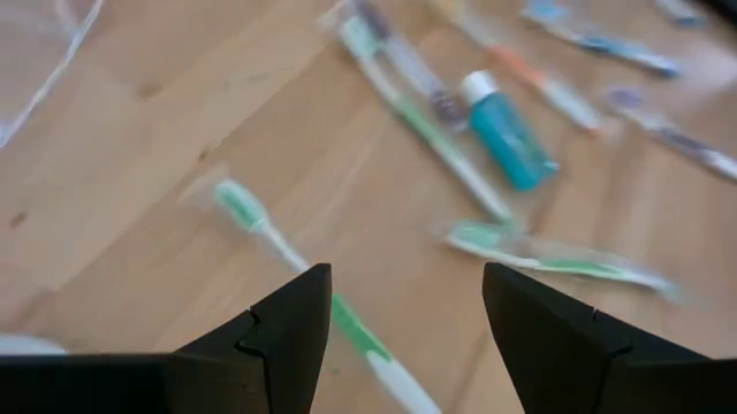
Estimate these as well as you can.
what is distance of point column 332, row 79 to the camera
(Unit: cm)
roughly 24.8 centimeters
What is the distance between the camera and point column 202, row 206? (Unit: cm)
roughly 19.4 centimeters
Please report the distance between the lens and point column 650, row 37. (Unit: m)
roughly 0.393 meters
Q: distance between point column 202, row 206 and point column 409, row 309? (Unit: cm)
roughly 12.4 centimeters
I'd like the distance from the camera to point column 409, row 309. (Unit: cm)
roughly 20.7 centimeters
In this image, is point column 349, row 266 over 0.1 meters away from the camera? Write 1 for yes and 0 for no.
1
